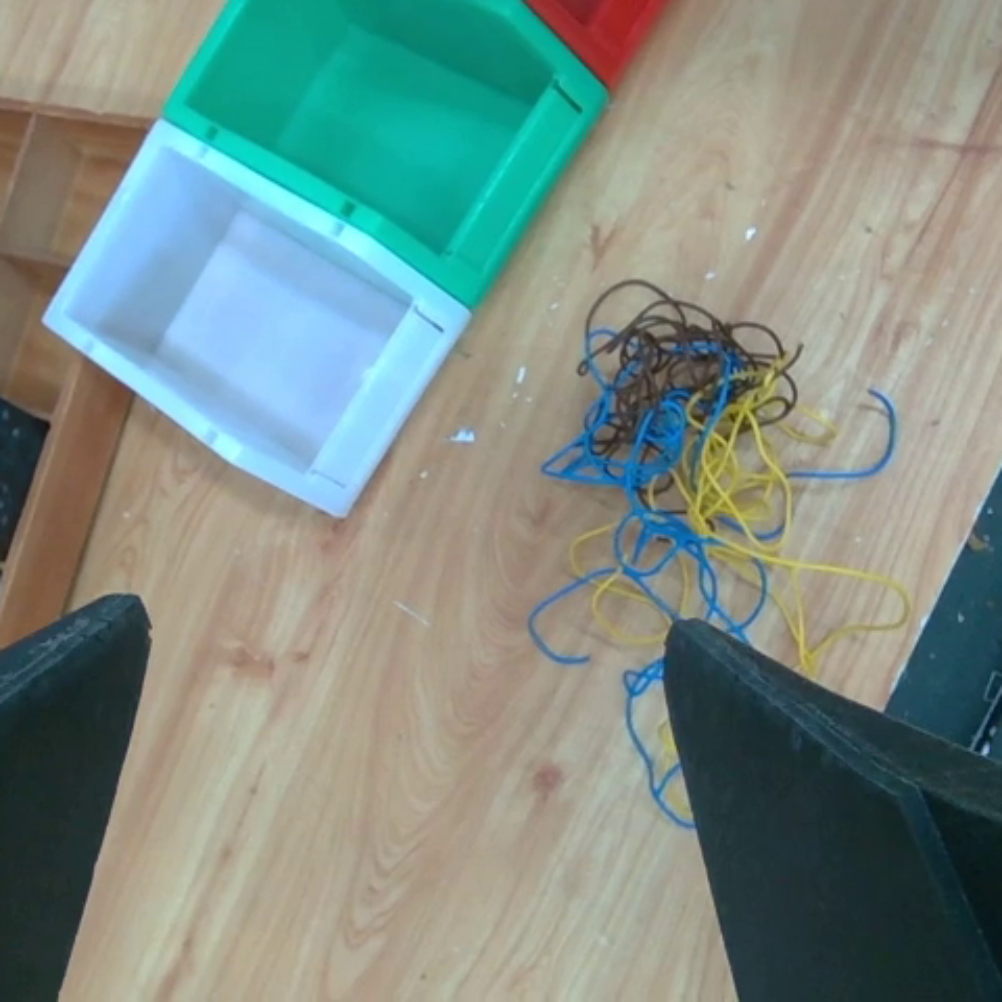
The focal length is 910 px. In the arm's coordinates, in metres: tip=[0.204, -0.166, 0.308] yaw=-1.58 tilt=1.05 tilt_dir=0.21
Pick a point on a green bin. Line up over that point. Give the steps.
Green bin: at (412, 109)
Spot straight below the gripper: (635, 636)
Offset right in the picture ~ -0.113 m
Offset up in the picture ~ 0.282 m
Picture right, in the arm's axes = (cos(yaw), sin(yaw)) = (cos(-1.58), sin(-1.58)) = (-0.009, -1.000)
Picture up, in the arm's axes = (-sin(yaw), cos(yaw)) = (1.000, -0.009)
Move = offset right * picture right + offset up * picture up = -0.113 * (-0.009, -1.000) + 0.282 * (1.000, -0.009) = (0.283, 0.110) m
Goal = tip + move = (0.204, -0.166) + (0.283, 0.110) = (0.487, -0.056) m
Distance to move = sqrt(0.283**2 + 0.110**2) = 0.304 m
Lined up before the move (within 0.02 m)? 0.304 >= 0.02, so no
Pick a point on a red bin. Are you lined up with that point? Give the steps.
Red bin: at (608, 46)
Spot straight below the gripper: (635, 636)
Offset right in the picture ~ -0.001 m
Offset up in the picture ~ 0.271 m
Picture right, in the arm's axes = (cos(yaw), sin(yaw)) = (cos(-1.58), sin(-1.58)) = (-0.009, -1.000)
Picture up, in the arm's axes = (-sin(yaw), cos(yaw)) = (1.000, -0.009)
Move = offset right * picture right + offset up * picture up = -0.001 * (-0.009, -1.000) + 0.271 * (1.000, -0.009) = (0.271, -0.001) m
Goal = tip + move = (0.204, -0.166) + (0.271, -0.001) = (0.475, -0.167) m
Distance to move = sqrt(0.271**2 + (-0.001)**2) = 0.271 m
Lined up (within 0.02 m)? 0.271 >= 0.02, so no
